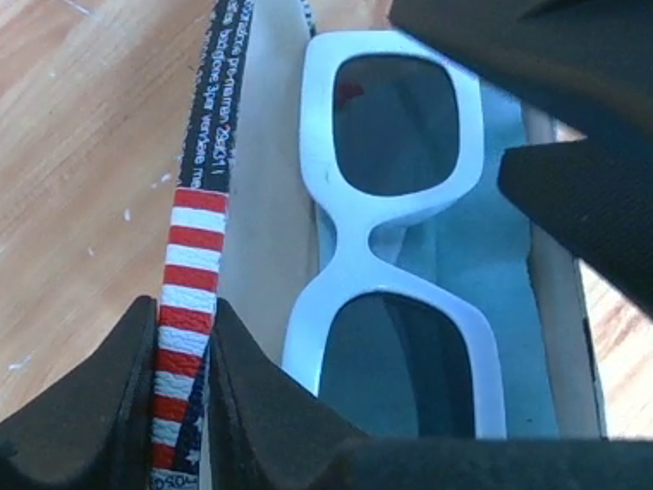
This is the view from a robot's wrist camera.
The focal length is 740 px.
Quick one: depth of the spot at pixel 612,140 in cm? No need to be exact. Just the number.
10

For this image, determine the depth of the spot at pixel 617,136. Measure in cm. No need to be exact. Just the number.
10

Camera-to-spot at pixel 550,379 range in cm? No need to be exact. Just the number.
17

